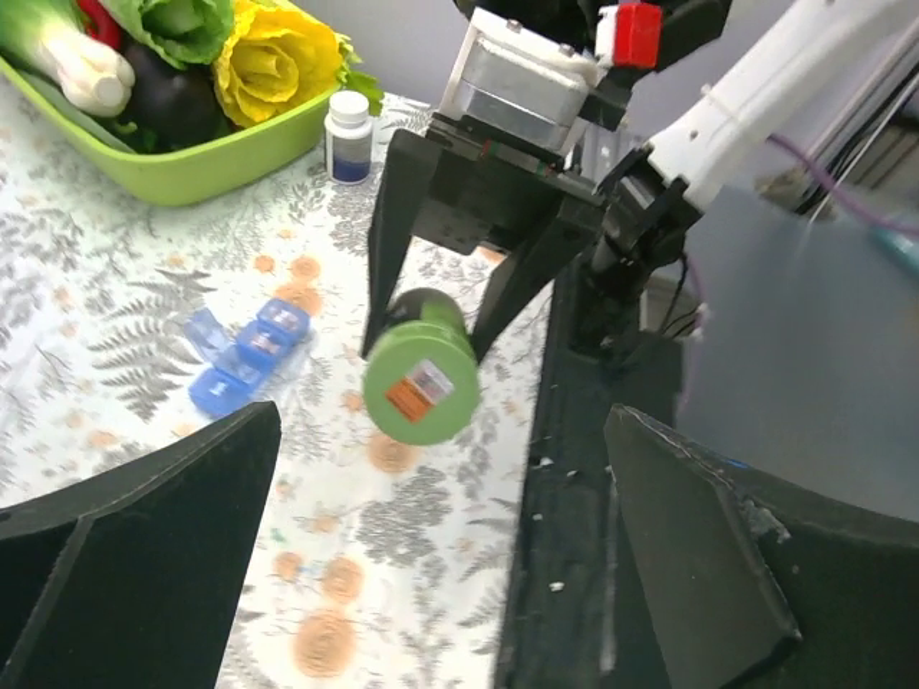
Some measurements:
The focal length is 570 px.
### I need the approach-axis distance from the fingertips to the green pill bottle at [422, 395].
2.1 in.

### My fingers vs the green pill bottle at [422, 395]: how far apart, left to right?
Left: 0.4 in.

